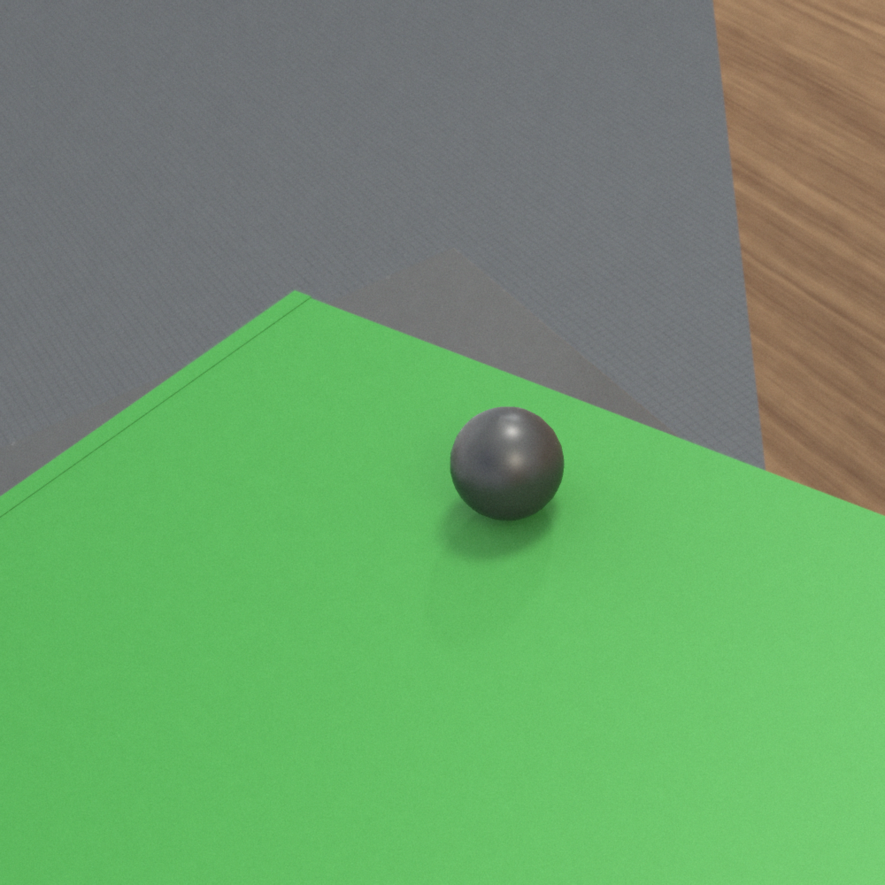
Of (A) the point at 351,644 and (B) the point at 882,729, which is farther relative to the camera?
(A) the point at 351,644

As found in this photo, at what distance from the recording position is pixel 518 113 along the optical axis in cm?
321.3

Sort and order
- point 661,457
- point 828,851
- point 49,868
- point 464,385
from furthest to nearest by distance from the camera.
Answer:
1. point 464,385
2. point 661,457
3. point 49,868
4. point 828,851

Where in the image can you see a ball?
(506, 463)

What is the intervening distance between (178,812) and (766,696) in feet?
0.60

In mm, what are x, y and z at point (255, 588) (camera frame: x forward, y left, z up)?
(629, 66, -51)

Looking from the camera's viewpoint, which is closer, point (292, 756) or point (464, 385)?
point (292, 756)

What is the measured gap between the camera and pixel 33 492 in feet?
2.30

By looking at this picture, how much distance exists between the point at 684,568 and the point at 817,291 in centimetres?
74.7

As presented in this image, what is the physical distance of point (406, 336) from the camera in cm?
73.7

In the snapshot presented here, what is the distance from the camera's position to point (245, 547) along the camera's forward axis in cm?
64.8

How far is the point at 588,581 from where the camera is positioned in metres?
0.60

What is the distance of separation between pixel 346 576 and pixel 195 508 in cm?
8.0

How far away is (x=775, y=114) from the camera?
1.25 metres

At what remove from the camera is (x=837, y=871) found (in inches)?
19.16

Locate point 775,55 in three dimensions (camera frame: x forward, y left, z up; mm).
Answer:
(1213, -225, 262)

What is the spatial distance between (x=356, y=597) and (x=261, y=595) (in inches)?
1.39

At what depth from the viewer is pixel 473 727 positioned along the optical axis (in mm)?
555
